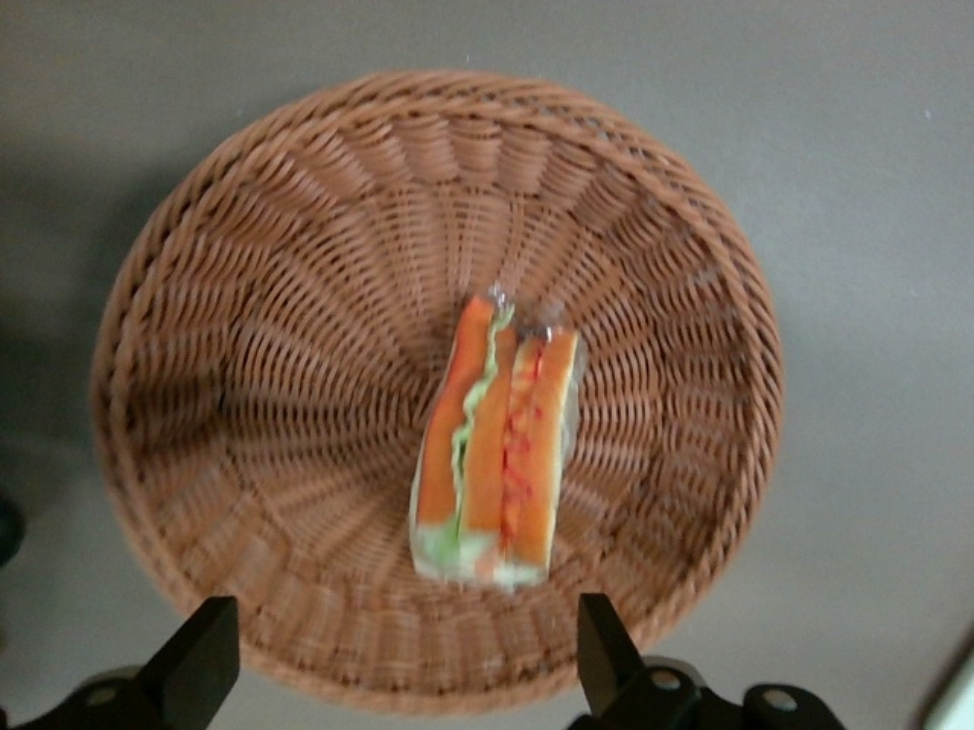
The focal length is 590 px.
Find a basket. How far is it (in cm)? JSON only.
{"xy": [289, 295], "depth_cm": 26.8}
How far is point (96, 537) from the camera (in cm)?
30.2
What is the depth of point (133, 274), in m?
0.221
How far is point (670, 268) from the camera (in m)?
0.261
